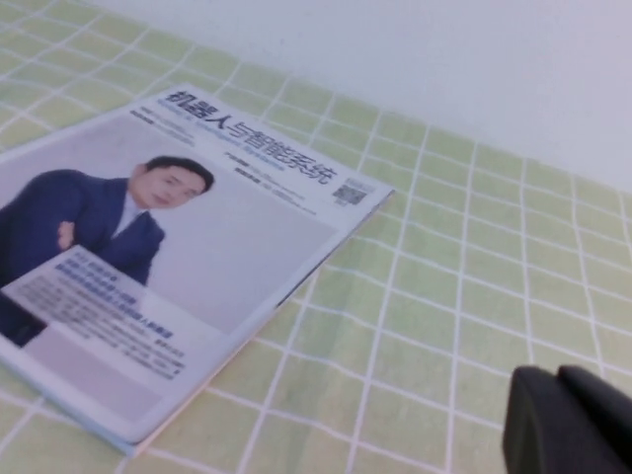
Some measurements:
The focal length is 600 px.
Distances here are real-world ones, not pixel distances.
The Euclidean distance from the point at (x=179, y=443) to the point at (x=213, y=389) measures 3.4 cm.
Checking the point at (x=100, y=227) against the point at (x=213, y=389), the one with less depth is the point at (x=213, y=389).
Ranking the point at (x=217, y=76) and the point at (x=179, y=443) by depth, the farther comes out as the point at (x=217, y=76).
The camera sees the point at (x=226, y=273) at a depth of 36.6 cm.
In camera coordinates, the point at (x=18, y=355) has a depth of 28.8 cm.
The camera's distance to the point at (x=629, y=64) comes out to 50.9 cm.
